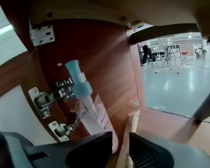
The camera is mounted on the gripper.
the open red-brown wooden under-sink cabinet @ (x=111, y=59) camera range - 9.9 inches
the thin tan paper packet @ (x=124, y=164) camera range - 3.6 inches
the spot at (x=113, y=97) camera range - 10.1 inches
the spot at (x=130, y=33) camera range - 11.9 inches
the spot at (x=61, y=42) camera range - 6.7 inches
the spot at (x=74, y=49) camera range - 7.4 inches
